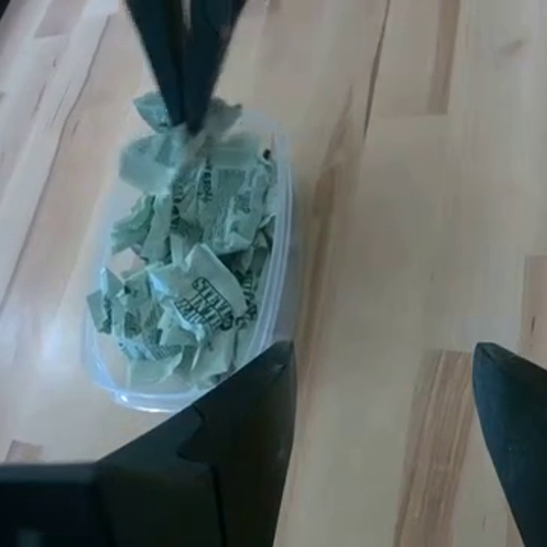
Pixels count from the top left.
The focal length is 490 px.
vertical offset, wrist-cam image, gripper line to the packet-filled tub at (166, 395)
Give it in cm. down: 6.1
